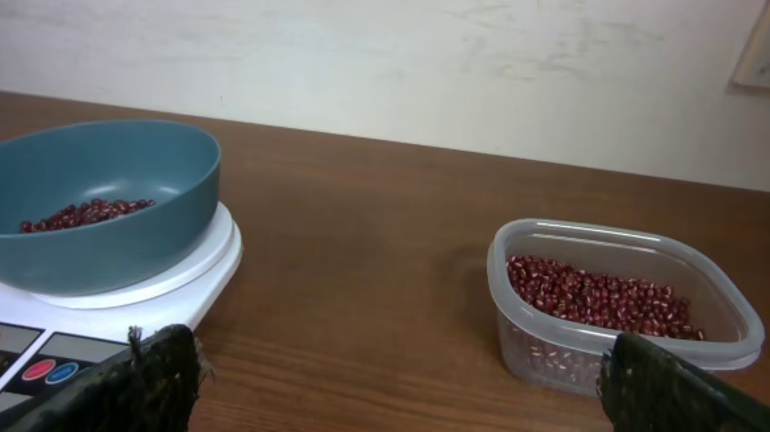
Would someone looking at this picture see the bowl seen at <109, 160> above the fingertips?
yes
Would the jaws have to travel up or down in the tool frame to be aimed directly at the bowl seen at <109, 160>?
down
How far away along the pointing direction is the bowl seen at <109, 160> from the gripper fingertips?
26.6 centimeters
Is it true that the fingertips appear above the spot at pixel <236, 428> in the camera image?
yes
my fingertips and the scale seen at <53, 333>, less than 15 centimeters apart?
no
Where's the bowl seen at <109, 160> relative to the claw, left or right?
left
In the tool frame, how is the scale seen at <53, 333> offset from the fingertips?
22.2 centimeters left, 12.0 centimeters down and 13.3 centimeters forward
